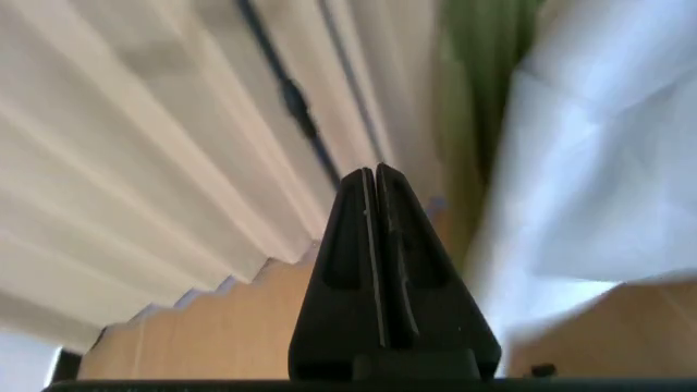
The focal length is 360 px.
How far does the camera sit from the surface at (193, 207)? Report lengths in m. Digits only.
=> 1.000
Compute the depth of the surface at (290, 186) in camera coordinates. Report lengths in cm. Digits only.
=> 102.6
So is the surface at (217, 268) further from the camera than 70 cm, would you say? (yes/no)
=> Yes
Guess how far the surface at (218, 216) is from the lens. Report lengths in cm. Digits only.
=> 107.2
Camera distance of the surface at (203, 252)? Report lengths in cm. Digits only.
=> 111.2
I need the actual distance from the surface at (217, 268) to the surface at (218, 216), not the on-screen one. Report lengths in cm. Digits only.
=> 26.7
